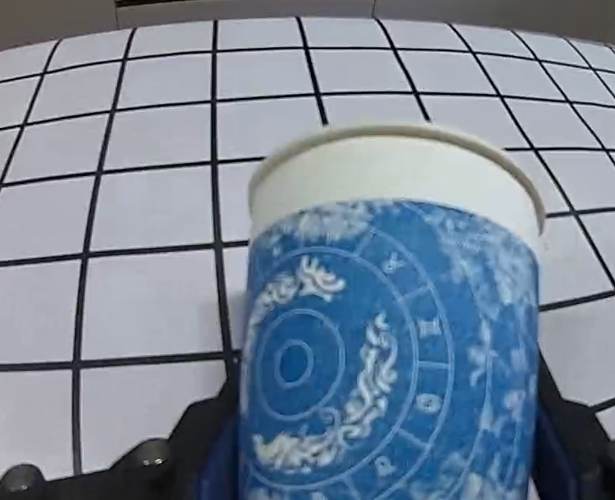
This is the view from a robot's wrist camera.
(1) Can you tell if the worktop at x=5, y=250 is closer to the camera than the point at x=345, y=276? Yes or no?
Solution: No.
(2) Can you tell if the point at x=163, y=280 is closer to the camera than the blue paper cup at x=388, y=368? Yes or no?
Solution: No.
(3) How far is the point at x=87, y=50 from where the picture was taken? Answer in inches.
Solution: Roughly 8.8 in.
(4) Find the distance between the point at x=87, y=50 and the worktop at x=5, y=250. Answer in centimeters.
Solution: Roughly 12.9 cm.
